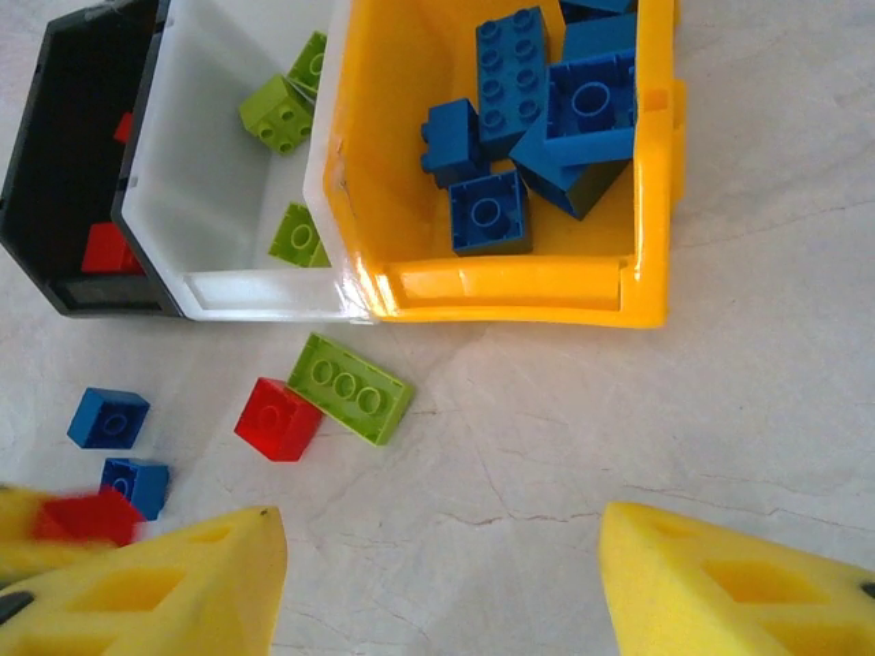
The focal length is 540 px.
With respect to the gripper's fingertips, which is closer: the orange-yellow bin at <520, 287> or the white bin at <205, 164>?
The orange-yellow bin
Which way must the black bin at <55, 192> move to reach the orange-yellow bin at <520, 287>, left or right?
Right
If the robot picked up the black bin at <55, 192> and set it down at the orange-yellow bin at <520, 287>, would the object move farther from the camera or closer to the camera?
Closer
